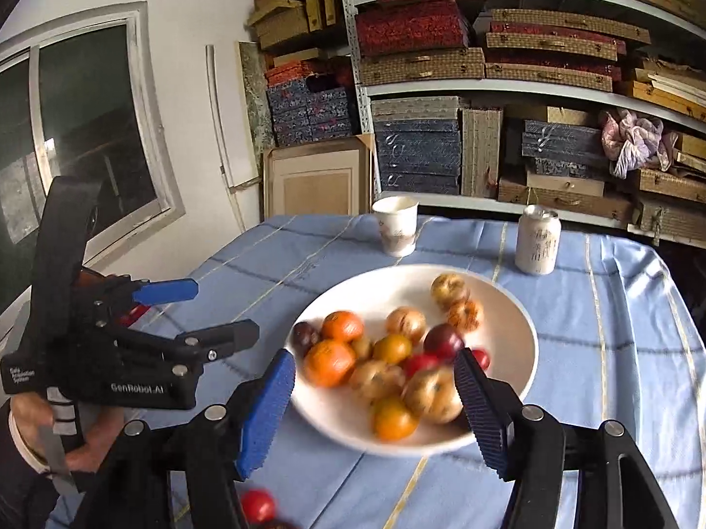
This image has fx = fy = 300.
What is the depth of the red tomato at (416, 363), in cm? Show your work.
Physical span ≈ 3.1 cm
Edges: (403, 370), (434, 355)
Span in pixels = sqrt((434 - 403)^2 + (370 - 355)^2) = 34 px
Depth = focal length * physical span / span in pixels = 300 * 3.1 / 34 = 27.4 cm
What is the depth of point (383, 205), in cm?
49.4
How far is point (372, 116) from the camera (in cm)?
125.1
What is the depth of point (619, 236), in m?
0.986
